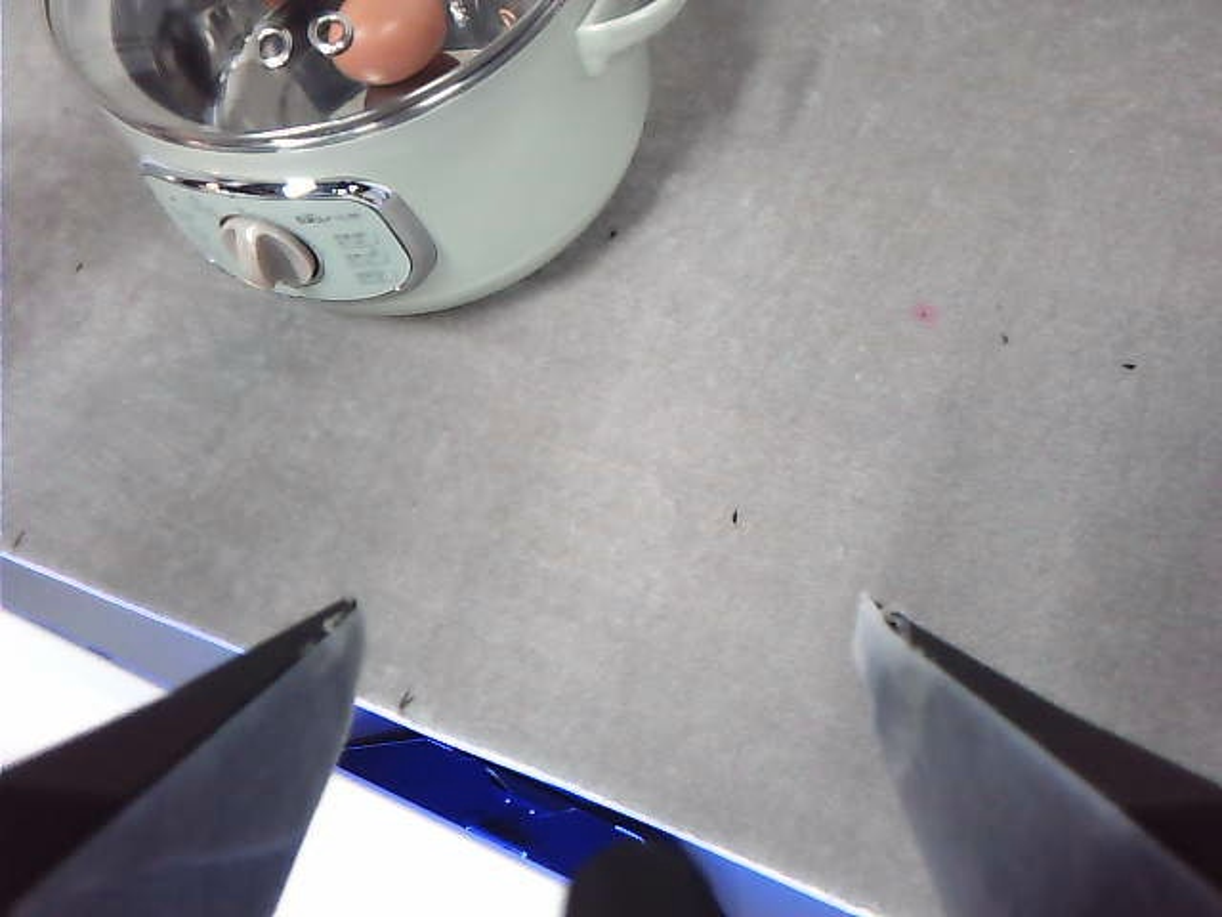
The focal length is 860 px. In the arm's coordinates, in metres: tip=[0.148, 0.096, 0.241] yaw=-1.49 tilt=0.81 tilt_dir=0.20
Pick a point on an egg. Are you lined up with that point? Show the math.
Egg: pixel (380, 33)
Going straight down, the gripper lands at: (690, 761)
Offset right in the image ≈ -0.127 m
Offset up in the image ≈ 0.294 m
Image right, in the arm's axes = (cos(yaw), sin(yaw)) = (cos(-1.49), sin(-1.49)) = (0.081, -0.997)
Image up, in the arm's axes = (-sin(yaw), cos(yaw)) = (0.997, 0.081)
Move = offset right · image right + offset up · image up = -0.127 · (0.081, -0.997) + 0.294 · (0.997, 0.081) = (0.283, 0.150) m
New position = tip + move = (0.148, 0.096) + (0.283, 0.150) = (0.431, 0.246) m
Distance to move = √(0.283² + 0.150²) = 0.320 m
Lined up (within 0.02 m)? 0.320 ≥ 0.02, so no
